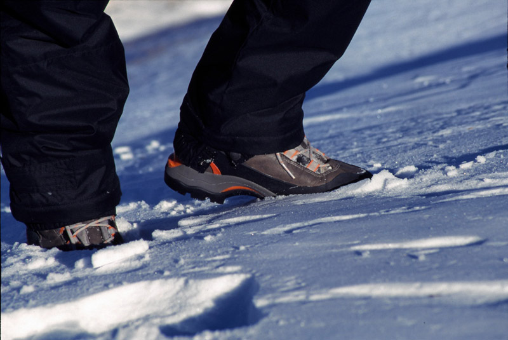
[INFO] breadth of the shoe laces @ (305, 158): 6.0 cm.
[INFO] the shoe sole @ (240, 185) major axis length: 30.0 cm.
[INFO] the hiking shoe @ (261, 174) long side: 29.5 cm.
